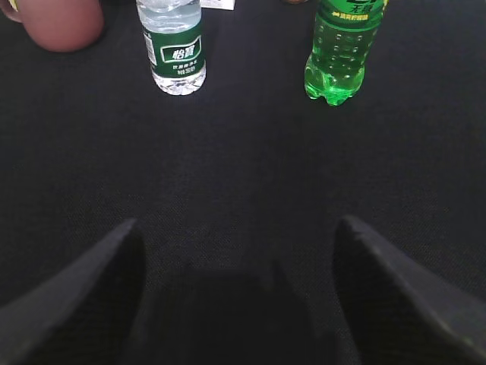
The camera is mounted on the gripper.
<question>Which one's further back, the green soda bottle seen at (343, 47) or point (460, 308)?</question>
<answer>The green soda bottle seen at (343, 47)</answer>
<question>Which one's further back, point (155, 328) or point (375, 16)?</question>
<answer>Point (375, 16)</answer>
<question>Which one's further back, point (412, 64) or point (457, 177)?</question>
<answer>Point (412, 64)</answer>
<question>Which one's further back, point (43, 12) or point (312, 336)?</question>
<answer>Point (43, 12)</answer>
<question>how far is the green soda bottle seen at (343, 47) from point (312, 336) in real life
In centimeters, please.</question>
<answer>Roughly 21.8 cm</answer>
